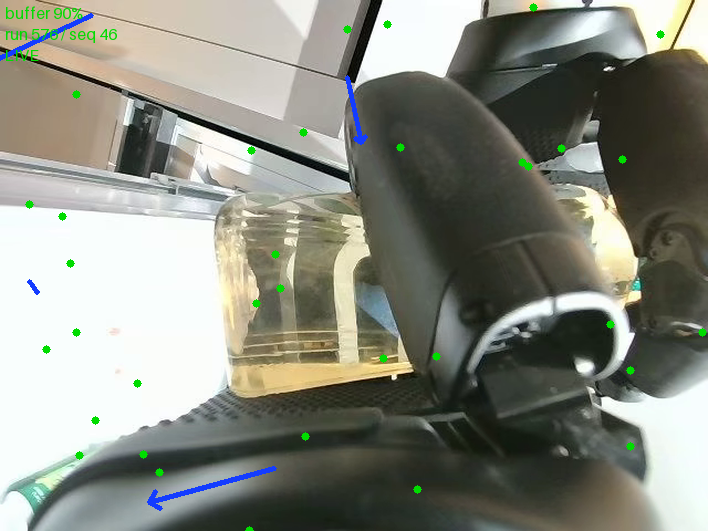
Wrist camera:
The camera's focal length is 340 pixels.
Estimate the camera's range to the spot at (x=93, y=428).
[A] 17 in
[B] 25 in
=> [A]
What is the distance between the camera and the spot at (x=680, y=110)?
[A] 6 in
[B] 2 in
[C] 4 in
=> [C]
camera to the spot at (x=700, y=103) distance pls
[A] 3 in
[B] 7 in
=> [A]
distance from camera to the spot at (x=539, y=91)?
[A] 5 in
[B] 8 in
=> [A]
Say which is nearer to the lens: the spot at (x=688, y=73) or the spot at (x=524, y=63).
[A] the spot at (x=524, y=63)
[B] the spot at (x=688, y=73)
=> [B]
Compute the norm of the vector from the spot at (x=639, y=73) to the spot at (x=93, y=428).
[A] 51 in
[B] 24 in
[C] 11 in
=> [B]
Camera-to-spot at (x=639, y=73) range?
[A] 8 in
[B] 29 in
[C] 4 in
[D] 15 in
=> [C]
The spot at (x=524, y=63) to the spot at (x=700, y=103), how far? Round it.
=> 2 in.
